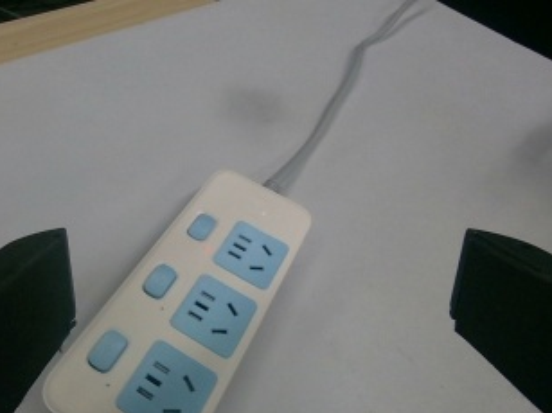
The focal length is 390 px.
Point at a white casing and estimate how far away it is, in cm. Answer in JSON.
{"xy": [81, 390], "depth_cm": 16.9}
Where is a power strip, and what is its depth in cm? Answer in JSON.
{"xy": [141, 377], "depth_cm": 17.6}
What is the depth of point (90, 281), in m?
0.232
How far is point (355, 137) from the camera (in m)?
0.341
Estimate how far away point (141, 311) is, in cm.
19.4
